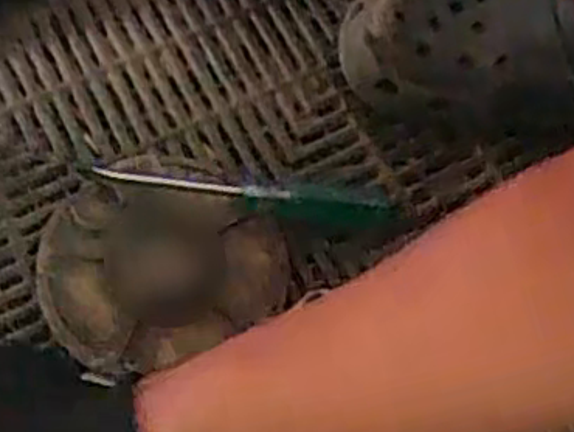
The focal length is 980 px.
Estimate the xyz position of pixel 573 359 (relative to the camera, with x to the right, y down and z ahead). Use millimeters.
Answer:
(97, 48, 345)

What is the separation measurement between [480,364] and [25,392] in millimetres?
199

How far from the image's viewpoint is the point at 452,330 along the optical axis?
352mm

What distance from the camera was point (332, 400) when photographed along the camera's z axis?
0.362 m

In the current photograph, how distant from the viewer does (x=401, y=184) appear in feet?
1.985

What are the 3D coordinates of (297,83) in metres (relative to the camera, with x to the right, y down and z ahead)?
(0.006, -0.085, 0.625)

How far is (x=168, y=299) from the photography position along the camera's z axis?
55.3cm

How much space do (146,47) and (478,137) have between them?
0.712 feet

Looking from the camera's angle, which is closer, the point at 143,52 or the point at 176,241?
the point at 176,241

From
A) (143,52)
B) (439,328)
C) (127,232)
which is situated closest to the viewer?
(439,328)

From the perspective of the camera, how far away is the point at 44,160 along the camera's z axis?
590 millimetres

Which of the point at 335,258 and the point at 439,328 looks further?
the point at 335,258

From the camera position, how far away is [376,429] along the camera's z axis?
0.365m

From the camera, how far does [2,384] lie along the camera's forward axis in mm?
426

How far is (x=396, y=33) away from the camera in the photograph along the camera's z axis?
0.585 metres

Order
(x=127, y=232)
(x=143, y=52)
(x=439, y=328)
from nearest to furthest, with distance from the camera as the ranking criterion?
1. (x=439, y=328)
2. (x=127, y=232)
3. (x=143, y=52)

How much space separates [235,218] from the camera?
1.889ft

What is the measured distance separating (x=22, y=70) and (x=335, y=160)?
20.8cm

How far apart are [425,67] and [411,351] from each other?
266 mm

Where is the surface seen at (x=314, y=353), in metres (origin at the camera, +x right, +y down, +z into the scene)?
(0.010, 0.051, 0.369)

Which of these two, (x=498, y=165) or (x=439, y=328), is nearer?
(x=439, y=328)

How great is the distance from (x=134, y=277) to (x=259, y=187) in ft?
0.310
